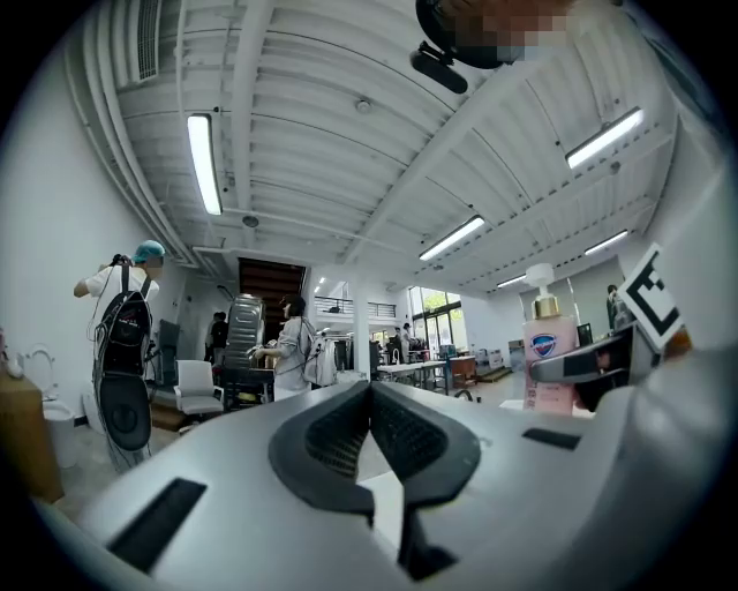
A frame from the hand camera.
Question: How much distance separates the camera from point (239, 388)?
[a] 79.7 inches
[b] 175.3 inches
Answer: a

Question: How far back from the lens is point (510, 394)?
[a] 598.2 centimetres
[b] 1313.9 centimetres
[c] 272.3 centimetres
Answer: c

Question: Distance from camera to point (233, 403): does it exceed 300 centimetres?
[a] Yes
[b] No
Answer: b

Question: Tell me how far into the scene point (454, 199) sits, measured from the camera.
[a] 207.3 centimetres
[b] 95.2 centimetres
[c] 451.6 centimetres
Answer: a

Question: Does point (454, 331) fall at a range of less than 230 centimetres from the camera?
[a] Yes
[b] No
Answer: b

